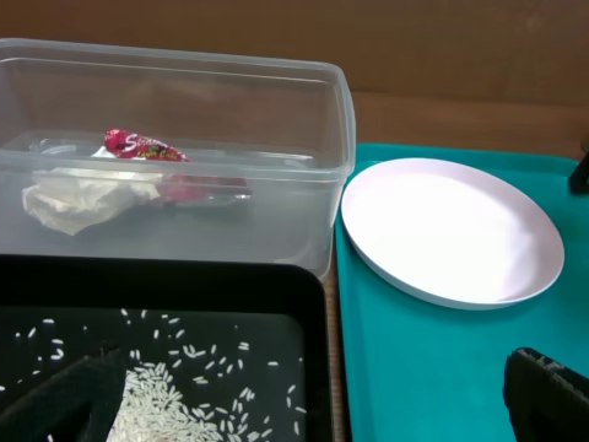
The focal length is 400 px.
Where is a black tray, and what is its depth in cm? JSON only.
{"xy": [250, 302], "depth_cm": 27.0}
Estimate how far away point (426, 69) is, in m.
0.578
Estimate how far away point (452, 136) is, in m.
0.509
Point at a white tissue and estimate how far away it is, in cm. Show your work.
Position in the image: (76, 198)
Edges: (22, 198), (133, 205)
Apparent span = √((133 − 22)² + (205 − 198)²) = 111 px
Actual span ≈ 7.2 cm
Distance = focal length × actual span ÷ apparent span = 400 × 7.2 ÷ 111 = 25.9 cm
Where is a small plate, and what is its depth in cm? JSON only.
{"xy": [453, 235], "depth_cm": 35.1}
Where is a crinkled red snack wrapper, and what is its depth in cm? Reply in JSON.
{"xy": [185, 190], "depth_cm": 24.7}
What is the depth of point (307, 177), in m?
0.232
